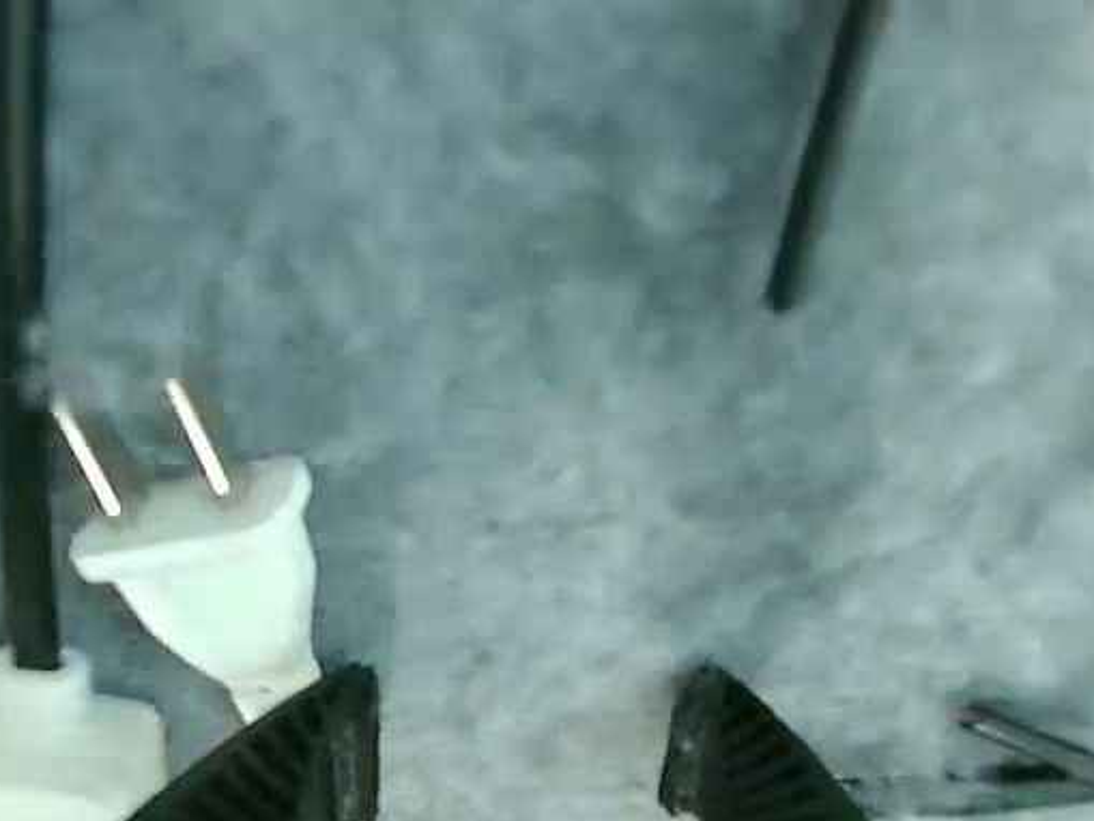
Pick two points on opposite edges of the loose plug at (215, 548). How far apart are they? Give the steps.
Physical size ≈ 2.5 cm
Edges: (76, 565), (307, 537)
Apparent size = √((307 - 76)² + (565 - 537)²) = 233 px
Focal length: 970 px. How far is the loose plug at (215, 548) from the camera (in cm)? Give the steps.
Distance from the camera = focal length × physical size / apparent size = 970 × 2.5 / 233 = 10.4 cm
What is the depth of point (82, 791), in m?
0.117
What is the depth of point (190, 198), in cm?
9.0
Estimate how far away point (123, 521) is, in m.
0.106
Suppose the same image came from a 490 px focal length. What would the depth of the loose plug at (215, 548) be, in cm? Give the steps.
Distance from the camera = focal length × physical size / apparent size = 490 × 2.5 / 233 = 5.3 cm
